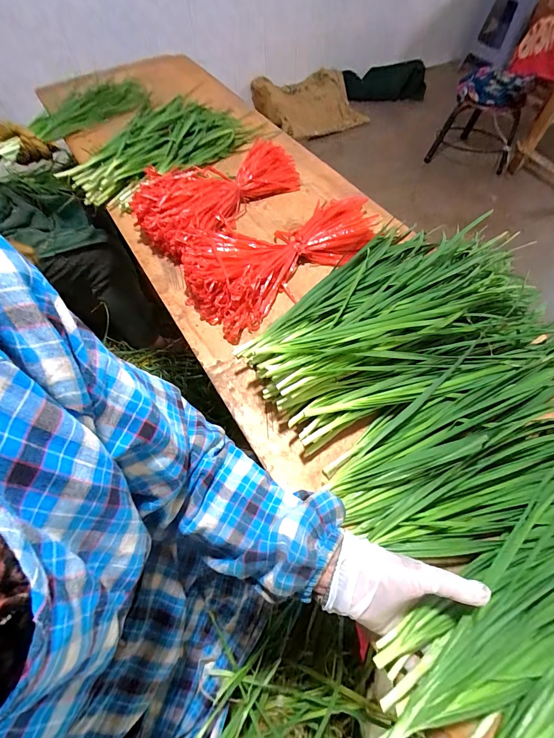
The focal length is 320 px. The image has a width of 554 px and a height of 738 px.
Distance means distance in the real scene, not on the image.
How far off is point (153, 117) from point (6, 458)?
0.85 meters

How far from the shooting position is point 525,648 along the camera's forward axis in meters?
0.29

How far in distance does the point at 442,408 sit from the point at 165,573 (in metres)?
0.40

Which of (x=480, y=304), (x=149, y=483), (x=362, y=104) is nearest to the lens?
(x=149, y=483)

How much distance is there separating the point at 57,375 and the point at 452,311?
43.0cm

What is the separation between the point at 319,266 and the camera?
0.56 m

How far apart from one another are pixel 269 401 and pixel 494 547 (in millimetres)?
291

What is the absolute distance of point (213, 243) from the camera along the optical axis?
20.03 inches

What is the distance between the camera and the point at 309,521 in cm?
28.6

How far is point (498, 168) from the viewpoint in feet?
5.11

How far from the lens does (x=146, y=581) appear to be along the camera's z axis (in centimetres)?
37.0

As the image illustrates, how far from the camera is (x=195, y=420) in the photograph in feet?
1.13

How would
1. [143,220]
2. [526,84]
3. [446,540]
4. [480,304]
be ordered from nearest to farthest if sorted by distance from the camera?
[446,540]
[480,304]
[143,220]
[526,84]

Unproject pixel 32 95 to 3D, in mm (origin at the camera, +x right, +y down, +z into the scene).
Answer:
(-1102, -1232, 1443)

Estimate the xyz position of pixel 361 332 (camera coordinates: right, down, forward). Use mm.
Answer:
(102, -44, 388)

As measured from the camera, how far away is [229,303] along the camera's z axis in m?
0.50

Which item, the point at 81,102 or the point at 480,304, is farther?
the point at 81,102

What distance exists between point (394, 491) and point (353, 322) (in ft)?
0.67

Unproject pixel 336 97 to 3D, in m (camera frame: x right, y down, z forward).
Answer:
(0.303, -1.393, 1.643)

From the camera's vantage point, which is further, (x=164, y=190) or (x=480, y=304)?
(x=164, y=190)

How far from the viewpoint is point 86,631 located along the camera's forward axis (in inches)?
7.09

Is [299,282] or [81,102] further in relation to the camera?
[81,102]

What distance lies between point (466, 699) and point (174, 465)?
1.011 ft
